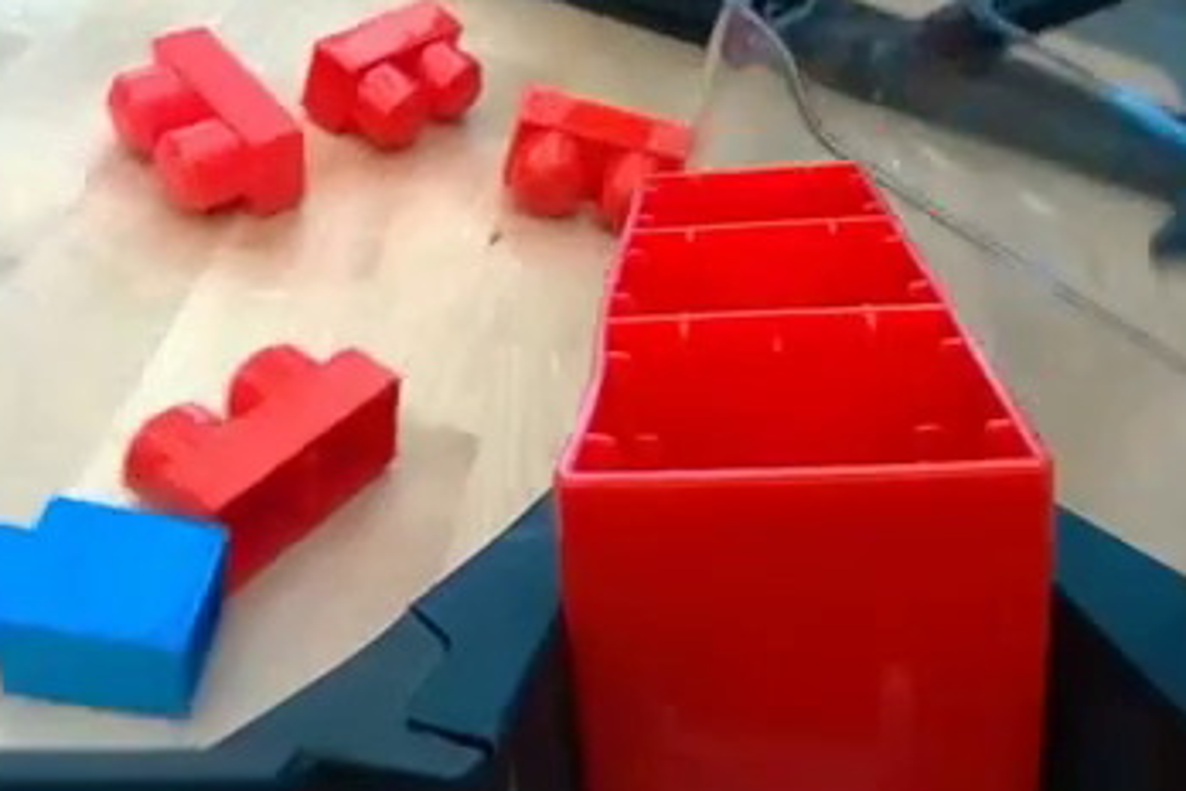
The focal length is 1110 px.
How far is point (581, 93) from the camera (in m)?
0.49
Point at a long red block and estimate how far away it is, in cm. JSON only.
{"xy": [199, 117], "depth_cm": 36.2}
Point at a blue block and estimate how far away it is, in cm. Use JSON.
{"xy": [80, 598], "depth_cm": 22.4}
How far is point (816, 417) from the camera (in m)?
0.09
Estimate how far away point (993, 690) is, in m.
0.08
